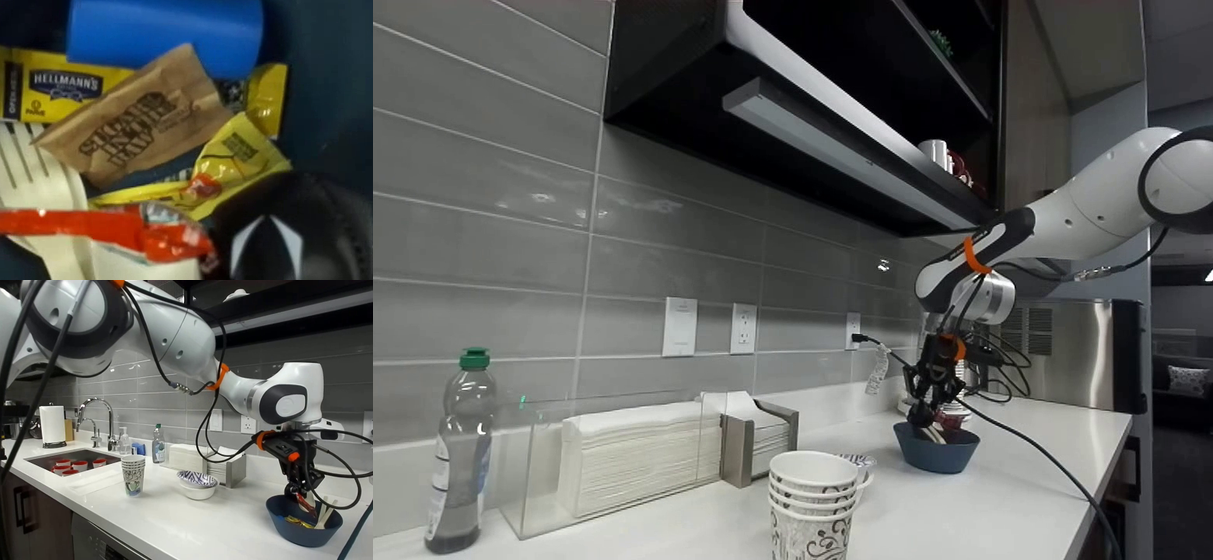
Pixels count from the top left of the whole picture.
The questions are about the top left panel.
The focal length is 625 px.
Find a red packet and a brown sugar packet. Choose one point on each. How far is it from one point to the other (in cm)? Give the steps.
Red packet: pixel (92, 225), depth ≈ 17.5 cm
Brown sugar packet: pixel (136, 118), depth ≈ 20.4 cm
Offset across the image ≈ 3.6 cm
Depth offset = 20.4 - 17.5 = 2.9 cm
Straight-line distance = √(offset across the image² + depth offset²) = √(3.6² + 2.9²) = 4.6 cm
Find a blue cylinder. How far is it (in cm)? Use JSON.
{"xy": [166, 20], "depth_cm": 19.1}
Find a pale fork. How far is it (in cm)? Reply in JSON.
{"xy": [43, 194], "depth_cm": 21.2}
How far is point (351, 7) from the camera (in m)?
0.180
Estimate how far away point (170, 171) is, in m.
0.217
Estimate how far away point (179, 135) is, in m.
0.210
